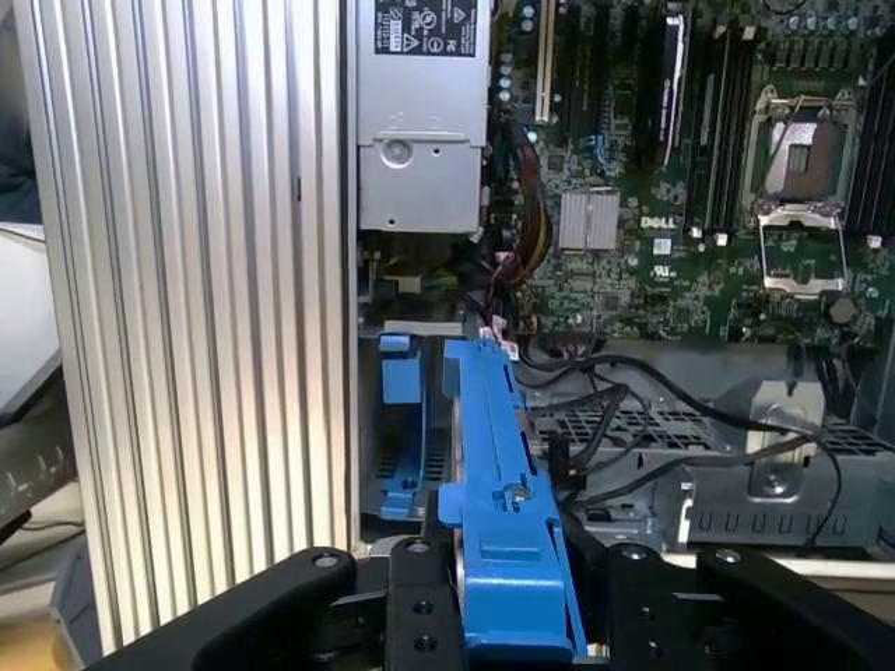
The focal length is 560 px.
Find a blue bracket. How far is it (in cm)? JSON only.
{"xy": [520, 604], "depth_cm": 9.8}
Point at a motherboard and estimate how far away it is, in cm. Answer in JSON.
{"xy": [713, 139], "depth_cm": 41.7}
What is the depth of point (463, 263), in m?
0.402
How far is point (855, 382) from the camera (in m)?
0.472
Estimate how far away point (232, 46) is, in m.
0.440
